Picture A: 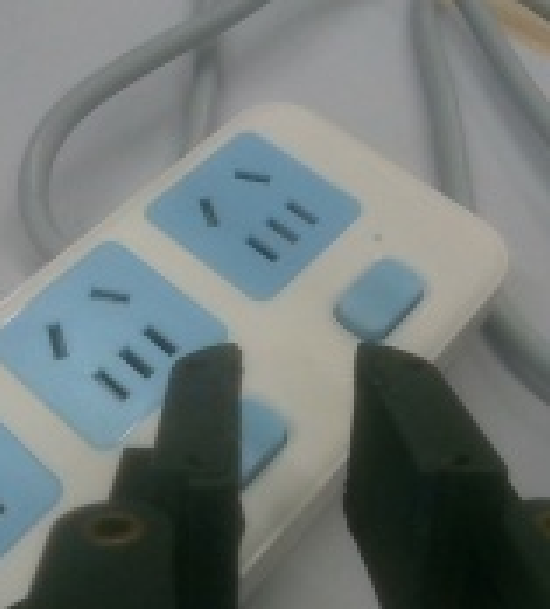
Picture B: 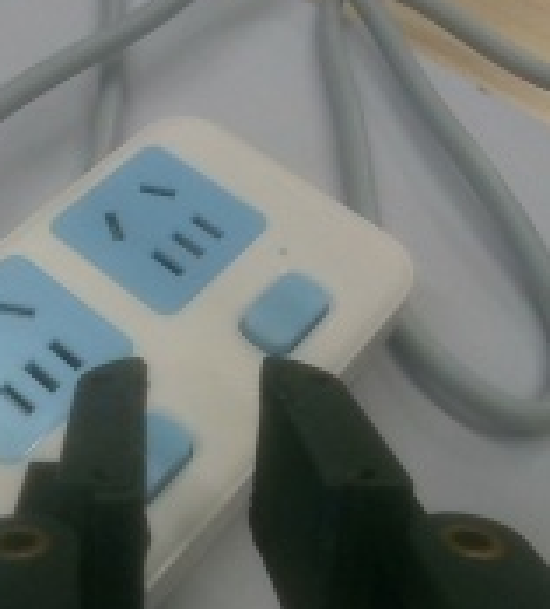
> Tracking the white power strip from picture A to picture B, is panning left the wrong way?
no
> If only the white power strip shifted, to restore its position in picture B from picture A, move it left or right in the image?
left
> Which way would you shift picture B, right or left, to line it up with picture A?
right
